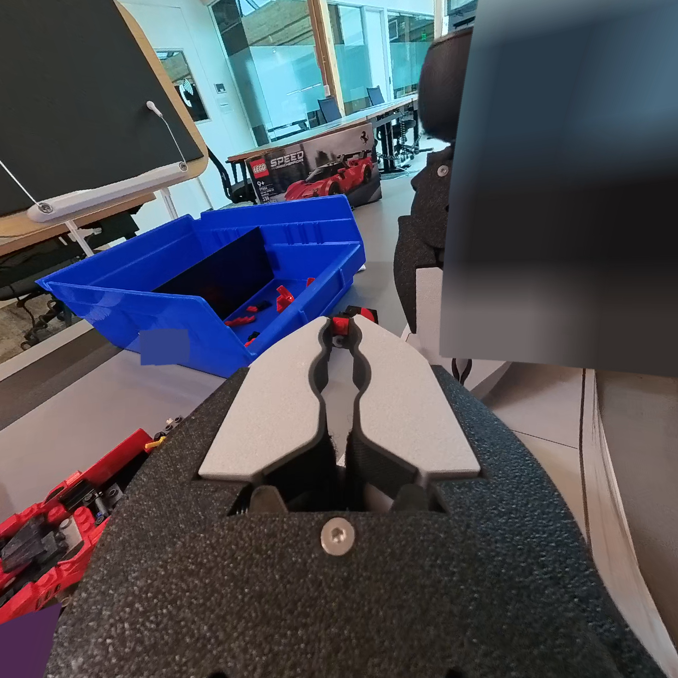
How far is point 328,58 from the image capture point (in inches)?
144.52

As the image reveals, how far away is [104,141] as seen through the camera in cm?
38.0

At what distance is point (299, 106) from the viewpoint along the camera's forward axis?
15.527 ft

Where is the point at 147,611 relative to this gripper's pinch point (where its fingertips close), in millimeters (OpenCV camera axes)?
(-28, 49, -102)

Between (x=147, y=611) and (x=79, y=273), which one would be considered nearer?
(x=147, y=611)

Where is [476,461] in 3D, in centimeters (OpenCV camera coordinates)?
(3.2, 2.8, 6.6)

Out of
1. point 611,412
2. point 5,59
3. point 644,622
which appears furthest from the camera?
point 5,59

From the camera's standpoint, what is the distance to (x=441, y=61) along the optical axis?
0.081m

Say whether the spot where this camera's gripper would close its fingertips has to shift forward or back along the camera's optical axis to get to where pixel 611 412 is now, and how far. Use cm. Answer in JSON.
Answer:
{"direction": "forward", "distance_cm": 2.4}

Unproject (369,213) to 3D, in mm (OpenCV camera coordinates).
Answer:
(63, -257, 583)

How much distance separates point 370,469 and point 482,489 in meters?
0.026

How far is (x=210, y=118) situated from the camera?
168.37 inches

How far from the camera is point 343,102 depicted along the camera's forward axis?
4075 mm

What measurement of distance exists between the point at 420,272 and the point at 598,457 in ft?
0.450

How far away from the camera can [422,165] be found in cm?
391.7

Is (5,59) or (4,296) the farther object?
(4,296)

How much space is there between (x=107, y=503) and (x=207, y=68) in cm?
593.9

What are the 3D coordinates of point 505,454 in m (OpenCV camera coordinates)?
(0.039, 0.027, 0.067)

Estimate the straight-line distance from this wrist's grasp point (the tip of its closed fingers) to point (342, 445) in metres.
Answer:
0.092

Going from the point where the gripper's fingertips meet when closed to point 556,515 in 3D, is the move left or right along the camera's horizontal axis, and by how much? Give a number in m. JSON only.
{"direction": "right", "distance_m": 0.043}

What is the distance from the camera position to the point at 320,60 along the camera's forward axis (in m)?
3.718

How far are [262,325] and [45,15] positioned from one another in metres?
0.460

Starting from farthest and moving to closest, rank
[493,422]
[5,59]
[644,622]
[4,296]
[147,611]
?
[4,296] → [5,59] → [644,622] → [493,422] → [147,611]

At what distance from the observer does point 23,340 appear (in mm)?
2088

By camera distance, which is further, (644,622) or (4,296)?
(4,296)

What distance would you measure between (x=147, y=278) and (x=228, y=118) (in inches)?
219.27

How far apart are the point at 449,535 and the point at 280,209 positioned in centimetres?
37.4
